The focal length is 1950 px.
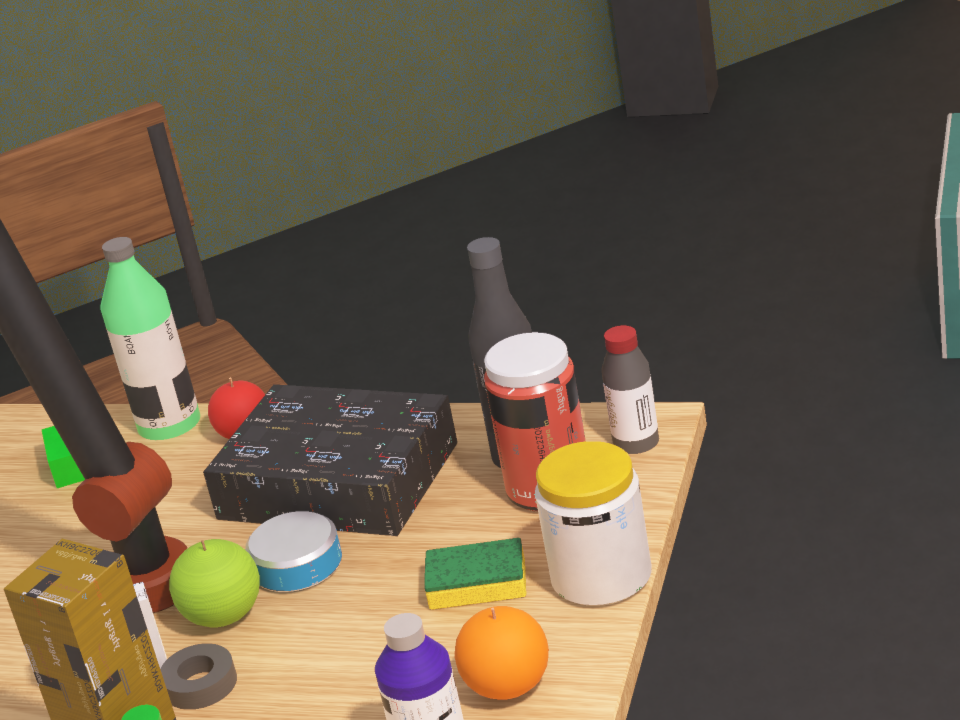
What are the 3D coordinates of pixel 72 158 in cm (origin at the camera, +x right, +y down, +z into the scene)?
(-62.9, -31.1, 300.8)

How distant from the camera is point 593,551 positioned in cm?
164.0

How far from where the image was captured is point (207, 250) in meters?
4.48

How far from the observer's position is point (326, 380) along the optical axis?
3.92 metres

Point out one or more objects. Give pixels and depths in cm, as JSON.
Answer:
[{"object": "can", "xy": [295, 551], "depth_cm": 176.0}, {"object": "box", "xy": [333, 457], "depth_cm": 184.2}]

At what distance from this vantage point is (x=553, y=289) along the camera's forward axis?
409.2 centimetres

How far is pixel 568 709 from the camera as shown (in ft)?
5.15

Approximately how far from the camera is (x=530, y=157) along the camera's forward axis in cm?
467.3

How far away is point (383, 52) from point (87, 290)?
34.15 inches

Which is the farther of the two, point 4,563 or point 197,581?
point 4,563

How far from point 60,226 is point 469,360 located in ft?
3.56

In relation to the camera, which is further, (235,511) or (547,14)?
(547,14)

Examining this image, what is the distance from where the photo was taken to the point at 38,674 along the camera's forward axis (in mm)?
1516

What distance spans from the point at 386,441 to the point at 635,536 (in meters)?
0.30

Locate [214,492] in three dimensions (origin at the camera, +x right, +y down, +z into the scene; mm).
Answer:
(-255, 127, 1869)

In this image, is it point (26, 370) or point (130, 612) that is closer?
point (130, 612)

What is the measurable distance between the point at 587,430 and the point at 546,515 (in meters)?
0.28

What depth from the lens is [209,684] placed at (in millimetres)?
1642
